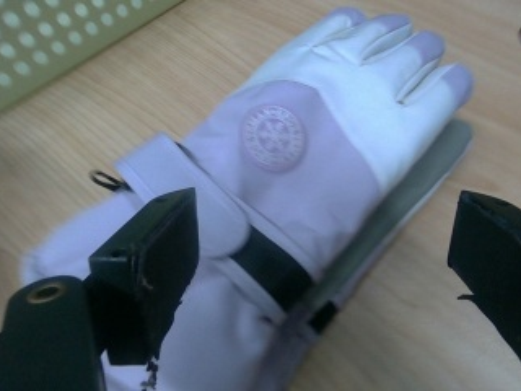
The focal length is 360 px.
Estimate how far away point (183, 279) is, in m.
0.086
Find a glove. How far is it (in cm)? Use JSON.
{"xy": [298, 155], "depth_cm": 15.8}
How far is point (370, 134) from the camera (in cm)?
15.9
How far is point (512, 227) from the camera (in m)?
0.074
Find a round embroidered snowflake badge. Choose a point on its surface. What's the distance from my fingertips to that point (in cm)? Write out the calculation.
Where the fingertips would meet: pixel (317, 215), depth: about 11.2 cm
Round embroidered snowflake badge: pixel (274, 137), depth: about 15.5 cm
Forward = object depth - fingertip depth = 15.5 - 11.2 = 4.3 cm
Right of the fingertips: about -1.5 cm
Down from the fingertips: about -3.2 cm
Total distance = sqrt(forward^2 + right^2 + down^2) = sqrt(4.3^2 + (-1.5)^2 + (-3.2)^2) = 5.6 cm
